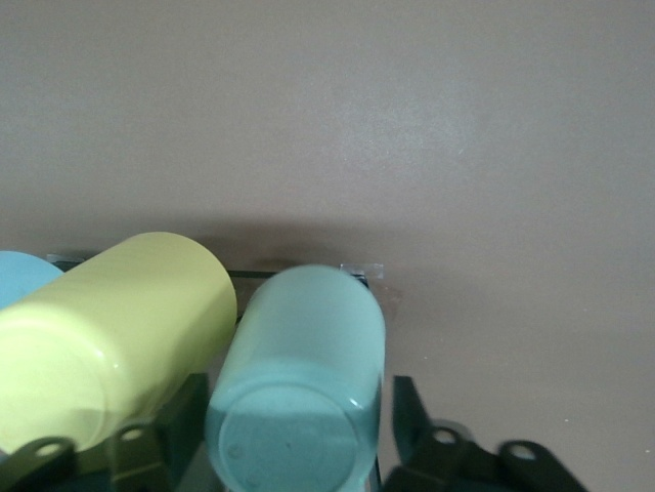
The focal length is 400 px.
I want the one farther from the camera, the spot at [15, 380] or the spot at [472, 429].
[1] the spot at [15, 380] [2] the spot at [472, 429]
2
What's the z-distance of the spot at [125, 293] from the camera?
[1] 14 centimetres [2] 25 centimetres [3] 8 centimetres
1
Taking depth into account, what's the distance between the spot at [15, 380] and the spot at [595, 359]?
[1] 34 centimetres [2] 16 centimetres
1
Give me the direct distance from the spot at [121, 238] to the spot at [125, 293].
[1] 3 centimetres [2] 7 centimetres [3] 16 centimetres [4] 2 centimetres
3
For this image, determine the depth of the spot at [595, 359].
[1] 29 centimetres [2] 58 centimetres
1
camera to the spot at [580, 287] distance pls
[1] 118 centimetres [2] 28 centimetres [3] 58 centimetres
2
distance camera the spot at [321, 70]
[1] 13 centimetres [2] 26 centimetres
2
